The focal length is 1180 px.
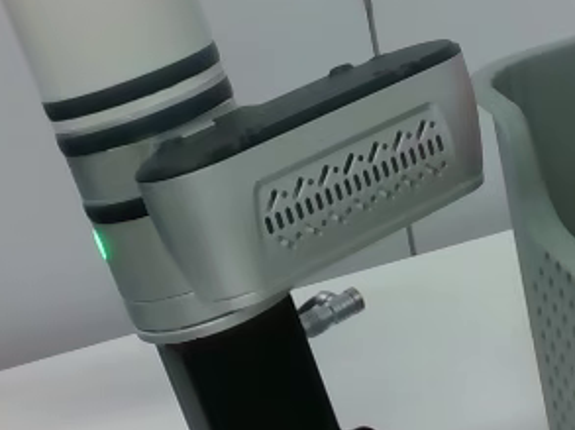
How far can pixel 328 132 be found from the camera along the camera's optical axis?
363mm

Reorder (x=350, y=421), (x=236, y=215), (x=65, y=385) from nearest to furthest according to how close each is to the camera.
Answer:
(x=236, y=215), (x=350, y=421), (x=65, y=385)

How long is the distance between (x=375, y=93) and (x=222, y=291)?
0.078 m

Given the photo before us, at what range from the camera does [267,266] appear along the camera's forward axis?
36.3 centimetres

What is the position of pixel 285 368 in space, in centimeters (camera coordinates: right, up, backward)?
(-0.1, -4.9, -38.5)

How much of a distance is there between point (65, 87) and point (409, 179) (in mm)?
112

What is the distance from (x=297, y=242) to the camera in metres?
0.365

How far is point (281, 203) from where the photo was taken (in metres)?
0.360

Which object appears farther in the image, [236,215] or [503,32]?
[503,32]

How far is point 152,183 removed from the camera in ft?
1.163

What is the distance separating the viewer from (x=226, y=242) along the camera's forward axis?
1.171ft

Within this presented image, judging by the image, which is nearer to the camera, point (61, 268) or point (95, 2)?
point (95, 2)

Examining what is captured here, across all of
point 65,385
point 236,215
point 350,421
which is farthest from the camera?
point 65,385

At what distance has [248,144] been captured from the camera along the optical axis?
35.3cm

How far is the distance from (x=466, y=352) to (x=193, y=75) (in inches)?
12.52

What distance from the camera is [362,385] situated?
63.7 cm

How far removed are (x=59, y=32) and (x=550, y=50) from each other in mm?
193

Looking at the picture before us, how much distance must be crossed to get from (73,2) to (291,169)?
0.084 m

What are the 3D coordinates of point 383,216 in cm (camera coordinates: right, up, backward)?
(3.1, -0.1, -37.9)

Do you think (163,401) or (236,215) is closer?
(236,215)

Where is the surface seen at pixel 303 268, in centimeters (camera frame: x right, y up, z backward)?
(0.5, -1.7, -36.9)

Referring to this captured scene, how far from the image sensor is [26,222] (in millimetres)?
780

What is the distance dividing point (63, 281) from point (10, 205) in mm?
63
